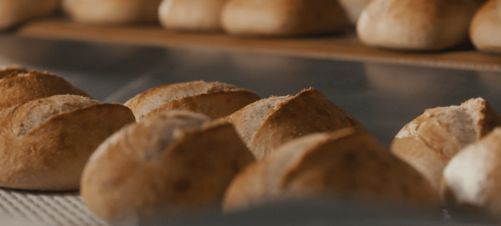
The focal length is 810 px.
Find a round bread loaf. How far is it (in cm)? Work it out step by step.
Location: (331, 175)
Edge pixels: (233, 179), (426, 179)
Span in pixels = 426 − 233 = 193 px
Physical span ≈ 9.5 cm
Depth = focal length × physical span ÷ span in pixels = 810 × 9.5 ÷ 193 = 39.9 cm
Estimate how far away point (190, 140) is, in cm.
42.6
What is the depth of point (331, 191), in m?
0.39
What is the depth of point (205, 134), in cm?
42.9
